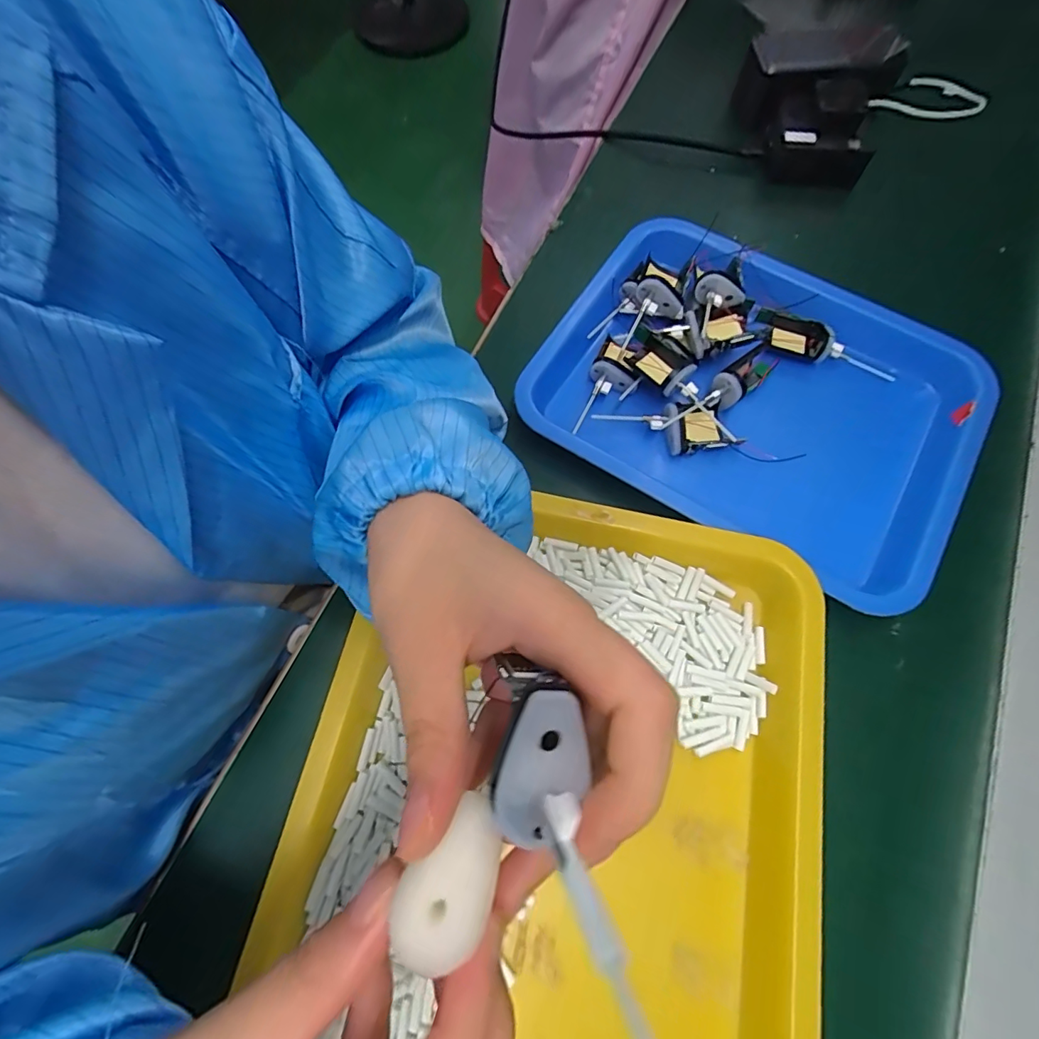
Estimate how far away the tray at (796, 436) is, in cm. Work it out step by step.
Edge pixels: (563, 314), (960, 512)
Physical size ≈ 31.4 cm
Size in the image = √((960 − 563)² + (512 − 314)²) = 444 px
Focal length ≈ 500 px
Depth = focal length × physical size ÷ size in the image = 500 × 31.4 ÷ 444 = 35.4 cm
